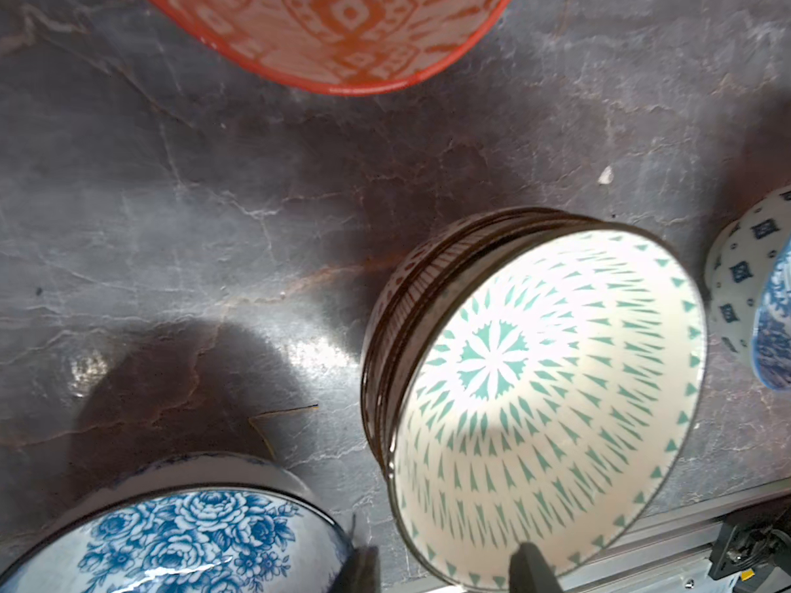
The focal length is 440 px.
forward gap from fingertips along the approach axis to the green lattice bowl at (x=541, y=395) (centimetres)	9
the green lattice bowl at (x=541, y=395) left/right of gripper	right
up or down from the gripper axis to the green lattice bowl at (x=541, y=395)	down
